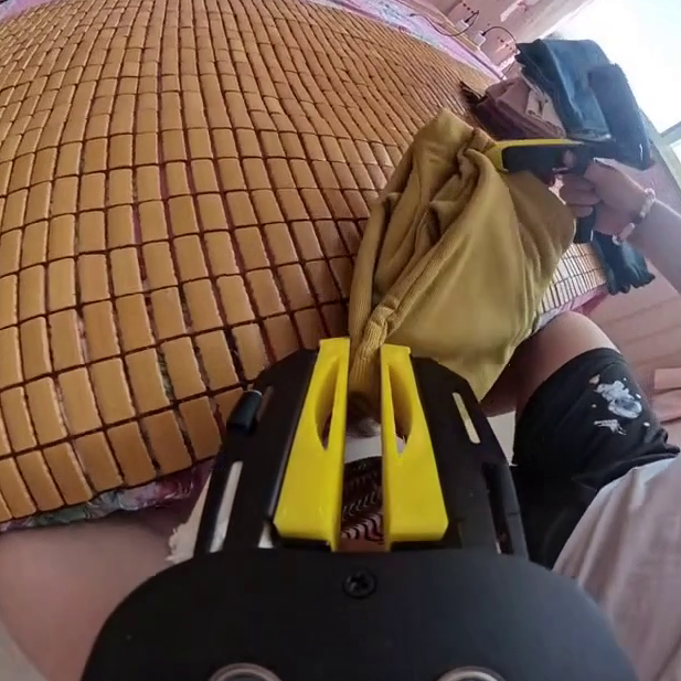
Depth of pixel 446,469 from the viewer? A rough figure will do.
Depth: 0.07 m.
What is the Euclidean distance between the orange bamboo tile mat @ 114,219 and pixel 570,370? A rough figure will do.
Estimated: 0.50 m.
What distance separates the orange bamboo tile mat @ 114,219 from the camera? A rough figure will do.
Looks like 0.18 m.
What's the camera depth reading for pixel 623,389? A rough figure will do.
Around 0.27 m.
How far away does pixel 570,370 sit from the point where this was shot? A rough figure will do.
Roughly 0.33 m.
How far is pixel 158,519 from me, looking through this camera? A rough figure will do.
Depth: 0.19 m.
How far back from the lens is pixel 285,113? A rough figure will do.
The camera is 0.29 m from pixel 285,113.
